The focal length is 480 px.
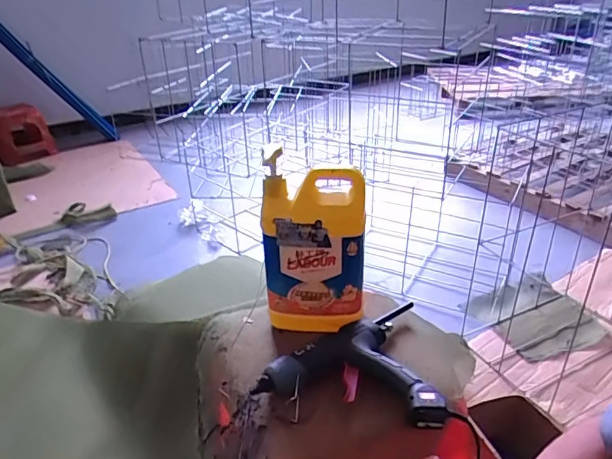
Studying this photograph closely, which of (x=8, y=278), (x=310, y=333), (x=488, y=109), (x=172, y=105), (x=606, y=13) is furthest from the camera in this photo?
(x=172, y=105)

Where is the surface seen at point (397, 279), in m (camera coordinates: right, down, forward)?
(0.327, 0.180, 1.703)

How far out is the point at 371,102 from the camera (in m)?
2.299

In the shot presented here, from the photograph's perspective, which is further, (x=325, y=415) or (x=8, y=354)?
(x=8, y=354)

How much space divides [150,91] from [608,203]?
236.3cm

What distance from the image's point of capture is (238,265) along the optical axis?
153.1 cm

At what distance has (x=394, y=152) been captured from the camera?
1.750 m

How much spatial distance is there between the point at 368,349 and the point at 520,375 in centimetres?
66.7

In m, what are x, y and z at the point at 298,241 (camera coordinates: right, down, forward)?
(-0.010, 0.016, 0.639)

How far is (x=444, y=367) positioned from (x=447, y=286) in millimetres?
951

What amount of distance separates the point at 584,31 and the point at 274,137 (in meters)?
1.617

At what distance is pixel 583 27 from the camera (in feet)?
7.520

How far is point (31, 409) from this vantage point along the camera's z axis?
3.764ft

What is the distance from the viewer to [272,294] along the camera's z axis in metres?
0.693

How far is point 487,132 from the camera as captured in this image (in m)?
2.566

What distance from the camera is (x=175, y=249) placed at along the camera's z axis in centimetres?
194.8

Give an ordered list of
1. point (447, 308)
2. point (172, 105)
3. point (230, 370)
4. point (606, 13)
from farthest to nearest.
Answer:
point (172, 105) > point (606, 13) > point (447, 308) > point (230, 370)

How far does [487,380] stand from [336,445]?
2.278ft

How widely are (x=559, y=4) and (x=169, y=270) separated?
2.085m

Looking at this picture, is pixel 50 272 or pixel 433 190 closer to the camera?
pixel 433 190

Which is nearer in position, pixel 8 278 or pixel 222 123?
pixel 8 278

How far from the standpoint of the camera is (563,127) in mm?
2294

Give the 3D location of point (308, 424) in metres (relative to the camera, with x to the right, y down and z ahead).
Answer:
(0.003, 0.235, 0.577)
